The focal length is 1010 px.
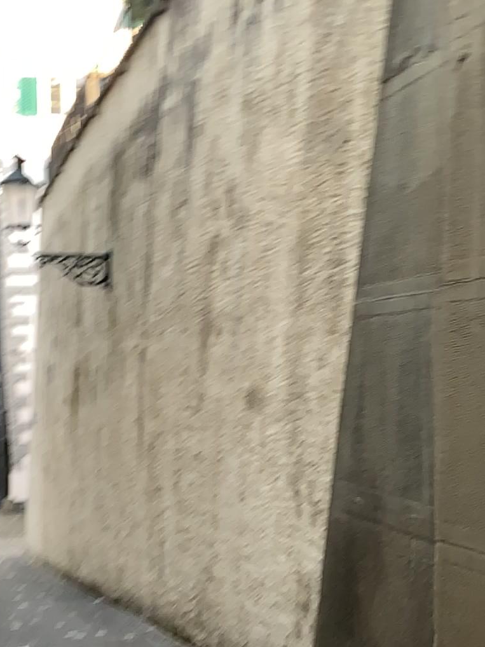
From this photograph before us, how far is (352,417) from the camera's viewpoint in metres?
4.55

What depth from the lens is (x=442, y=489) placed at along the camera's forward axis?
343cm

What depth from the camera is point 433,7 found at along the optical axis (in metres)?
3.74

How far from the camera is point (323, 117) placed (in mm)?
5055

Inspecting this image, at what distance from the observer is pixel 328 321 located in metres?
4.90

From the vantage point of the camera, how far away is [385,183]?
4.23 m

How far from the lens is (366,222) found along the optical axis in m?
4.46
